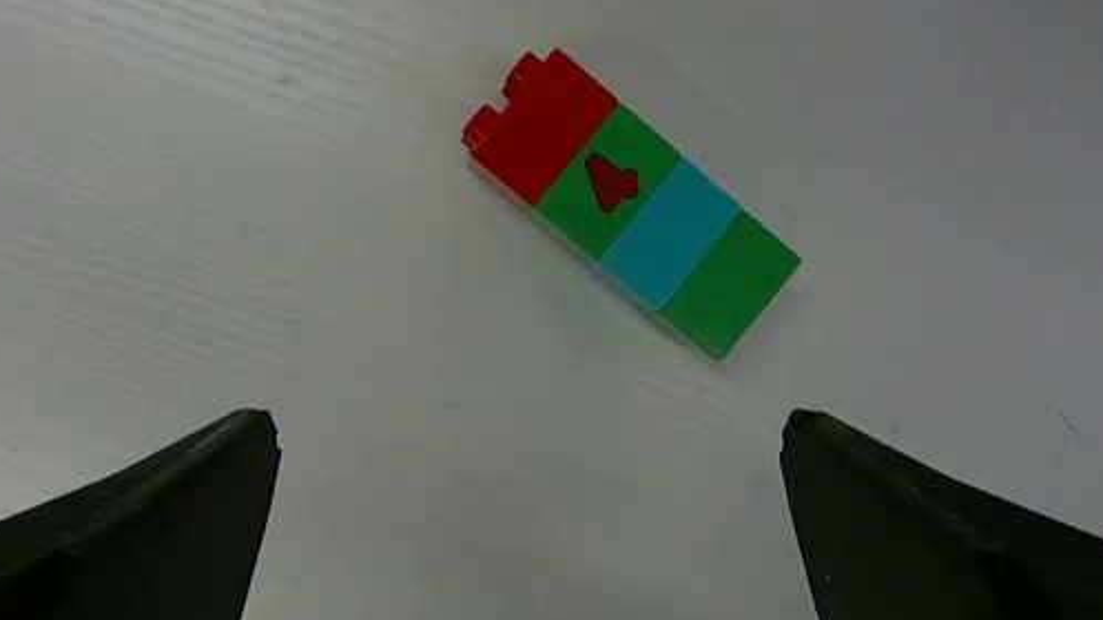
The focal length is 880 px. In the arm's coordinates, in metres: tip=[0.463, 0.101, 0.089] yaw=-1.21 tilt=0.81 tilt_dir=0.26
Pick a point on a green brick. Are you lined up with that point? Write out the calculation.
Green brick: at (627, 142)
Where the gripper would land if lowered straight down: (495, 368)
Error right in the image ≈ 0.028 m
Error up in the image ≈ 0.056 m
Image right, in the arm's axes = (cos(yaw), sin(yaw)) = (cos(-1.21), sin(-1.21)) = (0.353, -0.936)
Image up, in the arm's axes = (-sin(yaw), cos(yaw)) = (0.936, 0.353)
Move = error right × image right + error up × image up = 0.028 × (0.353, -0.936) + 0.056 × (0.936, 0.353) = (0.062, -0.006) m
Goal = tip + move = (0.463, 0.101) + (0.062, -0.006) = (0.525, 0.095) m
Length of the move = √(0.062² + (-0.006)²) = 0.062 m
Lined up (within 0.02 m)? 0.062 ≥ 0.02, so no
